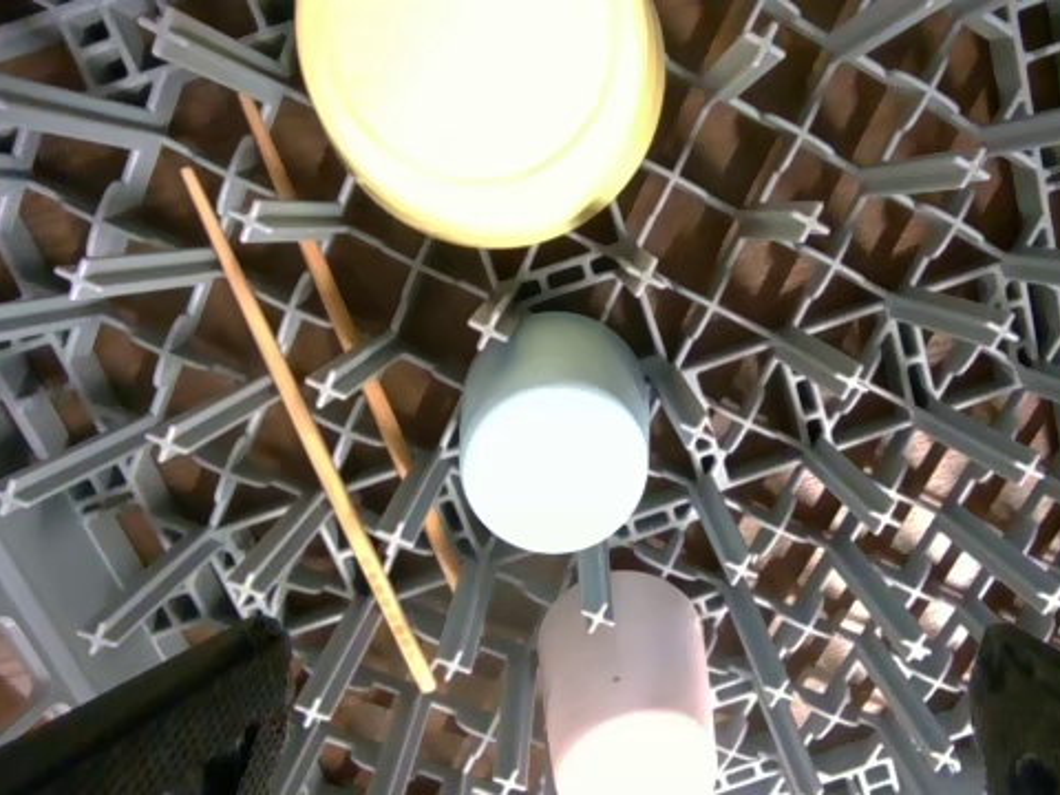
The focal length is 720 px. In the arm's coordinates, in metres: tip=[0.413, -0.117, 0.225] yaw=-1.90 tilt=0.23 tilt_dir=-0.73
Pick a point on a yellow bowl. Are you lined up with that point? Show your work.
Yellow bowl: pixel (489, 98)
Where the gripper would land: (591, 424)
Gap right in the picture ≈ -0.029 m
Gap up in the picture ≈ 0.093 m
Picture right, in the arm's axes = (cos(yaw), sin(yaw)) = (cos(-1.90), sin(-1.90)) = (-0.323, -0.946)
Picture up, in the arm's axes = (-sin(yaw), cos(yaw)) = (0.946, -0.323)
Move = gap right · picture right + gap up · picture up = -0.029 · (-0.323, -0.946) + 0.093 · (0.946, -0.323) = (0.097, -0.003) m
Target = tip + move = (0.413, -0.117) + (0.097, -0.003) = (0.510, -0.120) m
Distance to move = √(0.097² + (-0.003)²) = 0.097 m
Lined up (within 0.02 m)? 0.097 ≥ 0.02, so no
